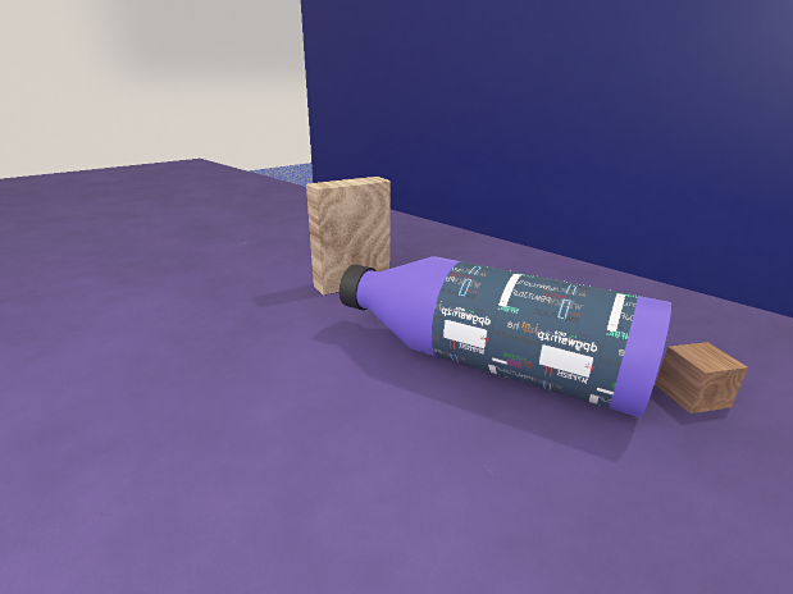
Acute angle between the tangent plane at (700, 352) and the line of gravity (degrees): 90
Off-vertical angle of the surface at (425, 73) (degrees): 0
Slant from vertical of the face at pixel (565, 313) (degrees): 52
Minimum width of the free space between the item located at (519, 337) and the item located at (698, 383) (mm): 6
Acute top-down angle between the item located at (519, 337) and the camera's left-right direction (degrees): 29
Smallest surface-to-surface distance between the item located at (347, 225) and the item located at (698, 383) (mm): 218
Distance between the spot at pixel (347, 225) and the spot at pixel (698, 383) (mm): 252
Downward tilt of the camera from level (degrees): 25
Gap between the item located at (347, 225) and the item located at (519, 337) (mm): 48
